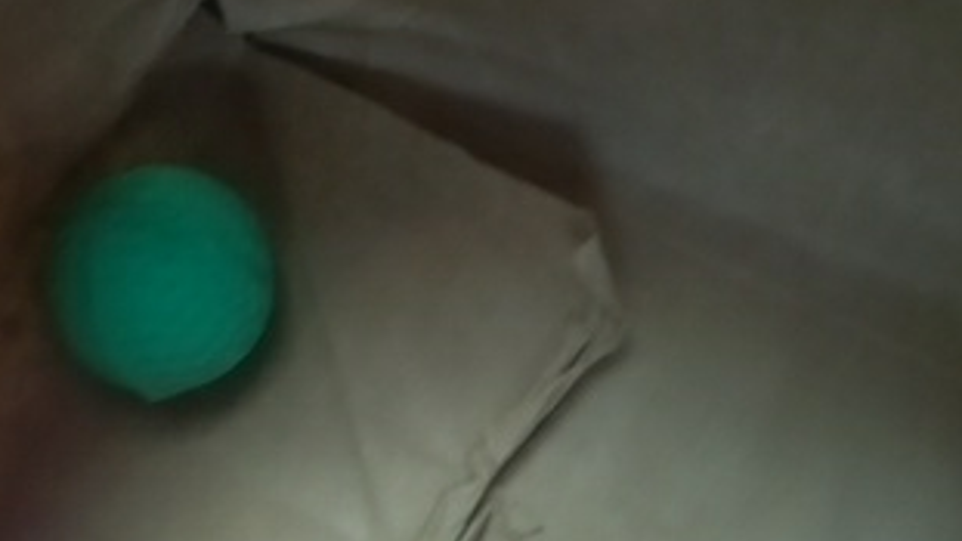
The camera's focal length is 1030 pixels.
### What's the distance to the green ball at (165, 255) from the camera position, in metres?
0.192 metres

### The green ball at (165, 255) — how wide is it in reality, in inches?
1.7 inches

